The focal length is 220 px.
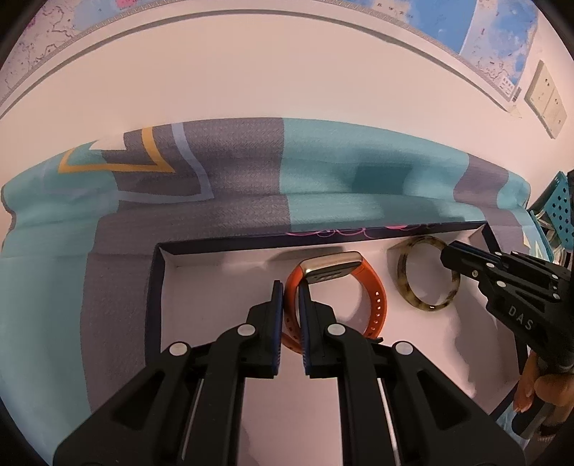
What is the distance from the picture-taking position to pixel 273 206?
16.3 centimetres

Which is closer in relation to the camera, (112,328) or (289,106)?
(112,328)

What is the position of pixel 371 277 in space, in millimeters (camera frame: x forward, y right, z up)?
(135, 54, -30)

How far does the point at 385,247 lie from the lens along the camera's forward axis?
155 mm

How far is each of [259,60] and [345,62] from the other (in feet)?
0.220

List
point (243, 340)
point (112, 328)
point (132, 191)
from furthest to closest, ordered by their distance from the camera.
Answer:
point (132, 191) → point (112, 328) → point (243, 340)

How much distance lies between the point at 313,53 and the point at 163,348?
0.218 m

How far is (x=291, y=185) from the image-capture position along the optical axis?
20.5cm

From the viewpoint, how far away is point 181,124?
15.1 cm

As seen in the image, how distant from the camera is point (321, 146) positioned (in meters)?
0.179

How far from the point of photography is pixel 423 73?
13.5 cm

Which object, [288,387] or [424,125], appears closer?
[288,387]

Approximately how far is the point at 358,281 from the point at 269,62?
172 mm

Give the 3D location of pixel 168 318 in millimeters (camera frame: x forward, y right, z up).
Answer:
(109, -70, -51)

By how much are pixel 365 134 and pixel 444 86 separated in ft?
0.358

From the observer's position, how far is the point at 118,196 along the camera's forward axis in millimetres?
172

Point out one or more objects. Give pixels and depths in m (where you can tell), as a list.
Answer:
- open box (158, 287): 0.105 m
- orange watch band (373, 298)
- patterned cloth (222, 186): 0.195 m

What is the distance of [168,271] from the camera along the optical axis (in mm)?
119
